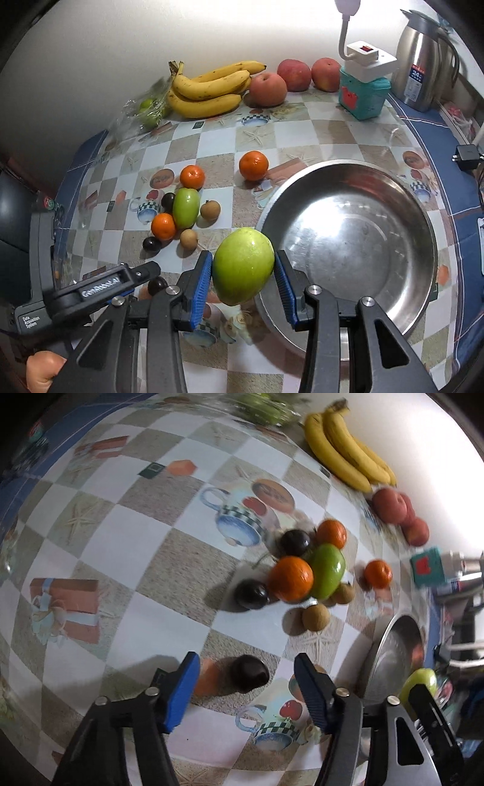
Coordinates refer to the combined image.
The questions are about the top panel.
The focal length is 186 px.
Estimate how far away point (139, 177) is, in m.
0.324
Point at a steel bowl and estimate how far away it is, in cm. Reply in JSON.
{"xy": [362, 242], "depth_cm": 18.9}
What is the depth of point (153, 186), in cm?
30.2
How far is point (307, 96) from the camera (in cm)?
31.8
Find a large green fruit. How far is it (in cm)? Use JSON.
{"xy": [243, 265], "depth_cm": 10.4}
